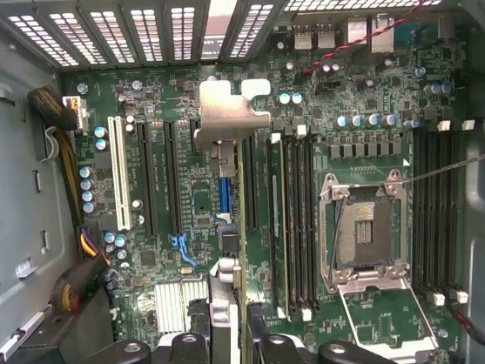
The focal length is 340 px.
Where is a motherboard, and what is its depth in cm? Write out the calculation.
Location: (178, 215)
Edges: (81, 194), (463, 201)
Size in pixels = sqrt((463 - 81)**2 + (201 - 194)**2) = 382 px
Physical size ~ 31.8 cm
Distance from the camera = focal length * physical size / size in pixels = 340 * 31.8 / 382 = 28.3 cm
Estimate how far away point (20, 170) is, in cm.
19.2
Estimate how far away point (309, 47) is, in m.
0.255
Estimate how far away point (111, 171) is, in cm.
27.0
